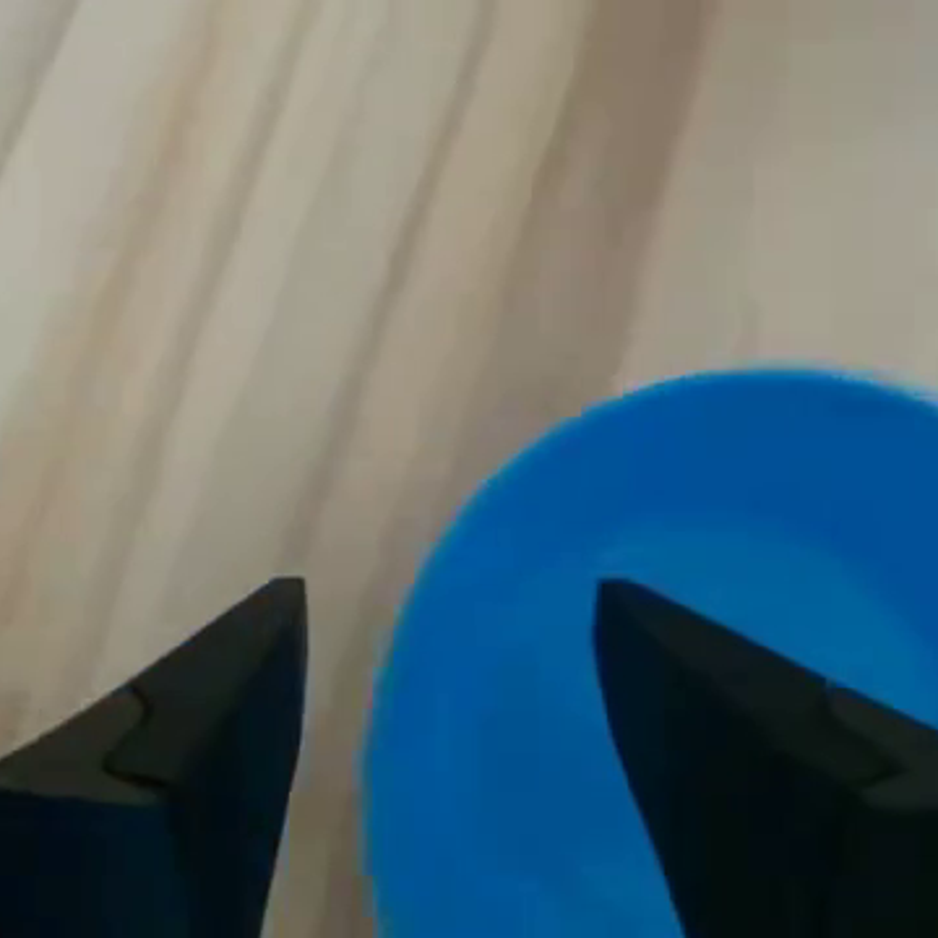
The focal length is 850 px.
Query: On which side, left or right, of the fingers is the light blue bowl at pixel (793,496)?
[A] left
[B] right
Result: B
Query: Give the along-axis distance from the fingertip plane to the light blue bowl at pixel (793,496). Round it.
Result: 0.05 m
